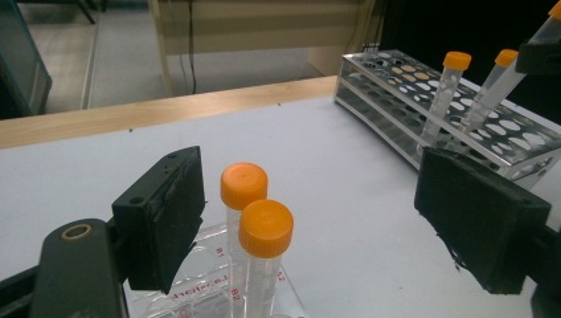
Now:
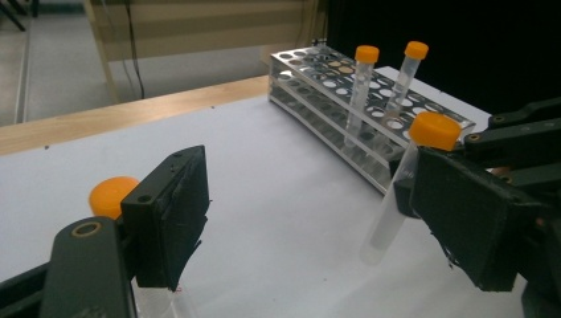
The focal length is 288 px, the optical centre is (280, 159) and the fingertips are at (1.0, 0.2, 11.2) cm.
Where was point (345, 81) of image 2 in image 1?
[417, 87]
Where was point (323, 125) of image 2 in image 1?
[393, 130]
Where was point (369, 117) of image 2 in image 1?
[452, 126]
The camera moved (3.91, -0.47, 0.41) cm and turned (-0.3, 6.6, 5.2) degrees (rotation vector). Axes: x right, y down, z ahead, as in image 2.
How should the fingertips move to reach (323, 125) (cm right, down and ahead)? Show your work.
Match in image 1: (393, 130)
Lens distortion: small
Corrected for the turn = (393, 130) rotated by (0.3, -6.6, -5.2) degrees = (353, 121)
Shift in x = 353 - 323 = 30 px
Pixels from centre = 353 - 280 = 73 px
Depth = (focal length × move right - pixels from centre × move ahead) / shift = (288 × 3.91 - 73 × 0.41) / 30 = (1126.08 - 29.93) / 30 = 1096.15 / 30 = 36.5 cm
Right of the camera = (x - centre x) × depth / focal length = (323 - 280) × 36.5 / 288 = 5.4 cm
Down from the camera = (y - centre y) × depth / focal length = (125 - 159) × 36.5 / 288 = -4.3 cm
From the fingertips = (right, down, depth) - fingertips = (5.4, -4.3, 36.5) - (1.0, 0.2, 11.2) = (4.4, -4.5, 25.3) cm
Is that point where the fingertips would close? no
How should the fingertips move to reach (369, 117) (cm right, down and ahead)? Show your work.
Match in image 1: (452, 126)
Lens distortion: small
Corrected for the turn = (452, 126) rotated by (0.3, -6.6, -5.2) degrees = (406, 113)
Shift in x = 406 - 369 = 37 px
Pixels from centre = 406 - 280 = 126 px
Depth = (focal length × move right - pixels from centre × move ahead) / shift = (288 × 3.91 - 126 × 0.41) / 37 = (1126.08 - 51.66) / 37 = 1074.42 / 37 = 29.0 cm
Right of the camera = (x - centre x) × depth / focal length = (369 - 280) × 29.0 / 288 = 9.0 cm
Down from the camera = (y - centre y) × depth / focal length = (117 - 159) × 29.0 / 288 = -4.2 cm
From the fingertips = (right, down, depth) - fingertips = (9.0, -4.2, 29.0) - (1.0, 0.2, 11.2) = (8.0, -4.4, 17.8) cm
Is that point where the fingertips would close? no
